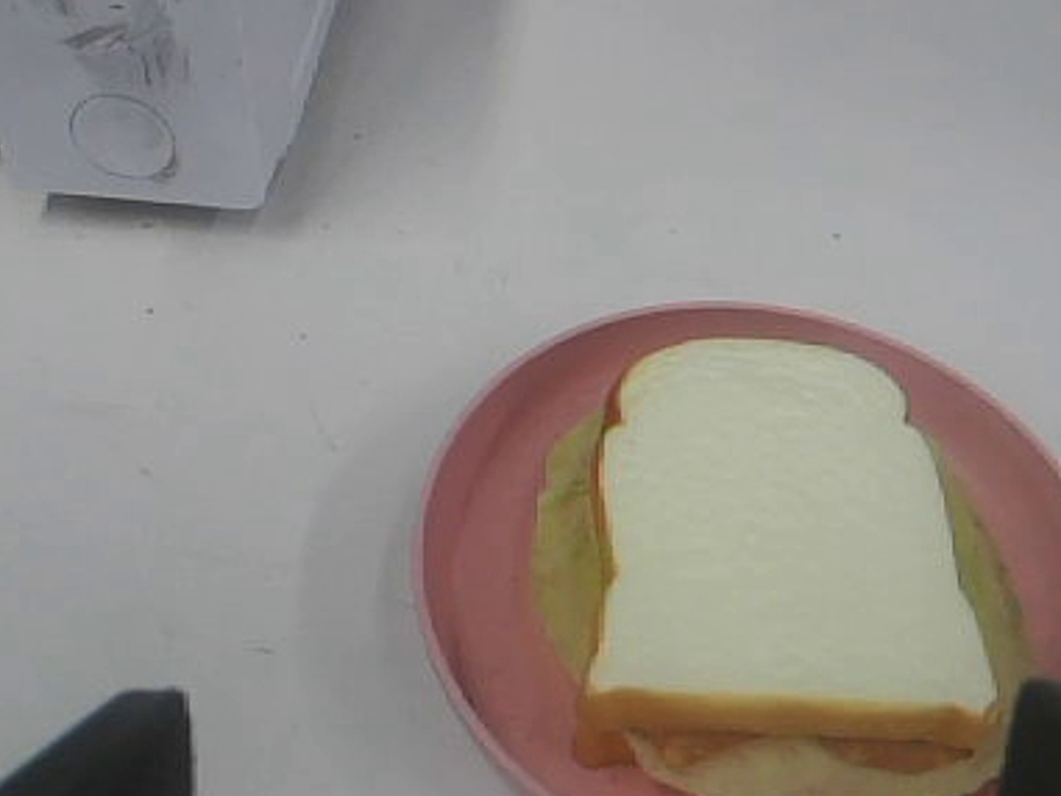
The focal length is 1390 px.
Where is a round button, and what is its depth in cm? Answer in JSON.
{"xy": [118, 132], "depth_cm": 49.4}
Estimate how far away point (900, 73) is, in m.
0.642
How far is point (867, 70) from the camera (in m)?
0.642
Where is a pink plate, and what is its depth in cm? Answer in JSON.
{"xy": [508, 688], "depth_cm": 41.1}
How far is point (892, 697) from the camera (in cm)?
36.7
